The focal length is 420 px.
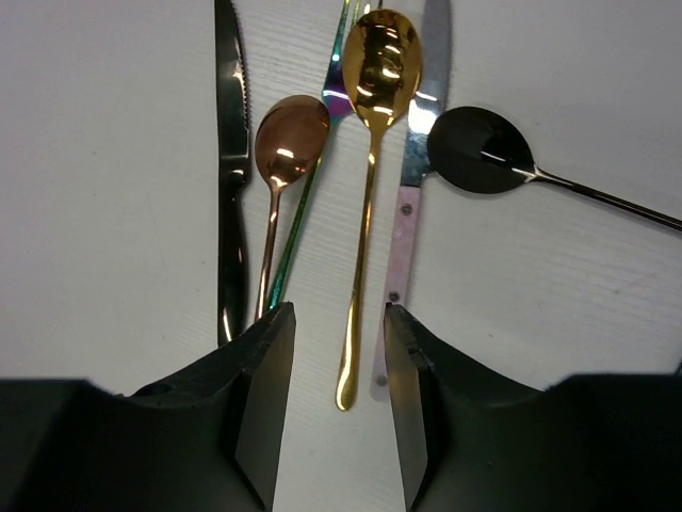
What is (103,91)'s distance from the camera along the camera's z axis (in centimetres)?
26.2

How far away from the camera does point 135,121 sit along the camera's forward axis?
0.258 m

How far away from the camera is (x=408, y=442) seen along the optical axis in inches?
3.68

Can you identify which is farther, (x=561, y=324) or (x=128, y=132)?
(x=128, y=132)

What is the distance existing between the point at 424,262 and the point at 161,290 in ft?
0.527

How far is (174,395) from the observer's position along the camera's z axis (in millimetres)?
68

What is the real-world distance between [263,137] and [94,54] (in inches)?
5.29

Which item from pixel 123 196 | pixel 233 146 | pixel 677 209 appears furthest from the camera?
pixel 123 196

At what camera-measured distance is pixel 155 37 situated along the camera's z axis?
0.252 m

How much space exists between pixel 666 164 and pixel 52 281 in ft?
1.181

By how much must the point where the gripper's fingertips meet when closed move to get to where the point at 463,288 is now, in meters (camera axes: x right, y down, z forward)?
(0.065, -0.003, 0.069)

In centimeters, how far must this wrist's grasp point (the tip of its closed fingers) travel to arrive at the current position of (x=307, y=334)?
9.5

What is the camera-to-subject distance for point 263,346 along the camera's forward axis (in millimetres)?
101

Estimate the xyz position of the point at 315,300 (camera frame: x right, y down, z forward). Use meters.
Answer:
(-0.012, 0.026, 0.237)

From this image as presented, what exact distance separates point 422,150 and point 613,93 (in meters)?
0.092

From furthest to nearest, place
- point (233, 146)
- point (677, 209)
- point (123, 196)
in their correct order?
1. point (123, 196)
2. point (233, 146)
3. point (677, 209)

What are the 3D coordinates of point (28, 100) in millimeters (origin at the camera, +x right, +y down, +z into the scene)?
(-206, -102, 276)

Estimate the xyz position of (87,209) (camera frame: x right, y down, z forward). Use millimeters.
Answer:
(-161, -29, 269)

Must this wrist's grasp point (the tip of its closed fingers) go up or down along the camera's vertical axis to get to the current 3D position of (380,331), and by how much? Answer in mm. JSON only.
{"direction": "down", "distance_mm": 21}

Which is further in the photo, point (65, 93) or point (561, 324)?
point (65, 93)

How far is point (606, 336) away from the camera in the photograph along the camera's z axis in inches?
8.00

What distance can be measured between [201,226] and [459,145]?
0.500 ft

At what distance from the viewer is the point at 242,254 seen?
24.2 centimetres

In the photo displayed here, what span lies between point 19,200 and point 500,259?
1.013 feet

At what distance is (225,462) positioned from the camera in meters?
0.066

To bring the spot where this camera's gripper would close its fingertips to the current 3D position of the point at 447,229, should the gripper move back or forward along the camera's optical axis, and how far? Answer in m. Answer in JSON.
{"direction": "forward", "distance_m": 0.069}

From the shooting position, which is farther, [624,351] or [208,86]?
[208,86]
